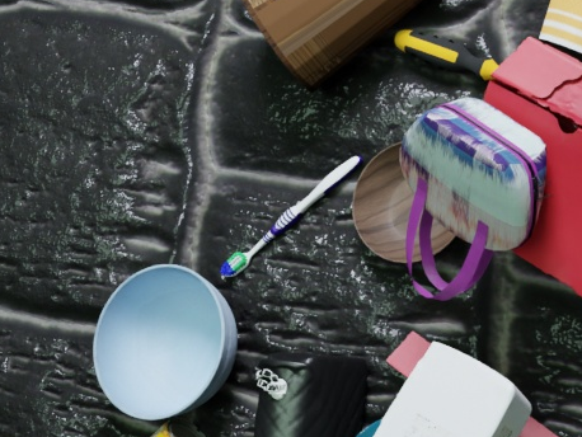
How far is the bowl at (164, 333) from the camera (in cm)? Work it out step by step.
Edge pixels: (164, 263), (164, 419)
Real span across the line of sight ≈ 15.5 cm
Span in the image = 419 − 263 = 156 px
Focal length ≈ 1170 px
Depth = focal length × real span / span in the image = 1170 × 15.5 / 156 = 116.2 cm
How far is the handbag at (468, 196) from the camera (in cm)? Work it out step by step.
Edge pixels: (457, 98), (457, 297)
Real span across the line of sight ≈ 16.4 cm
Span in the image = 297 − 98 = 199 px
Depth = focal length × real span / span in the image = 1170 × 16.4 / 199 = 96.4 cm
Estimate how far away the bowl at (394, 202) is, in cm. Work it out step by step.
Edge pixels: (380, 151), (440, 252)
Real span across the line of sight ≈ 11.2 cm
Span in the image = √((440 − 380)² + (252 − 151)²) = 117 px
Depth = focal length × real span / span in the image = 1170 × 11.2 / 117 = 112.0 cm
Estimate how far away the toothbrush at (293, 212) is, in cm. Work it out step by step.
Edge pixels: (221, 277), (355, 155)
Real span across the line of sight ≈ 18.2 cm
Span in the image = √((355 − 221)² + (277 − 155)²) = 181 px
Depth = focal length × real span / span in the image = 1170 × 18.2 / 181 = 117.6 cm
